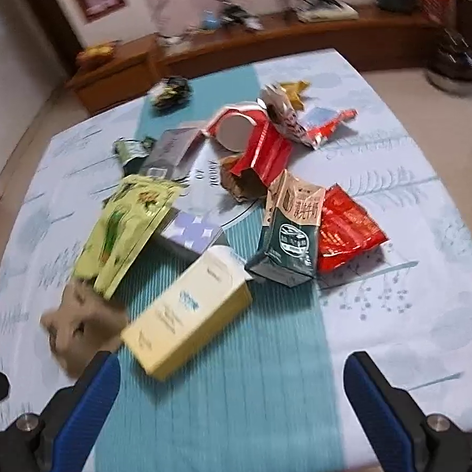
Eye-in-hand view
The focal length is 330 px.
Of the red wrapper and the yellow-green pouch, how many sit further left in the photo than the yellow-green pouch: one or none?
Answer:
None
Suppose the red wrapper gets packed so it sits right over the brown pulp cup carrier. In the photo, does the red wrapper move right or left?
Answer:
Left
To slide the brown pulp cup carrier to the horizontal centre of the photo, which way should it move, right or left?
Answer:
Right
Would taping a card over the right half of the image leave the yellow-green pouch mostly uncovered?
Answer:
Yes
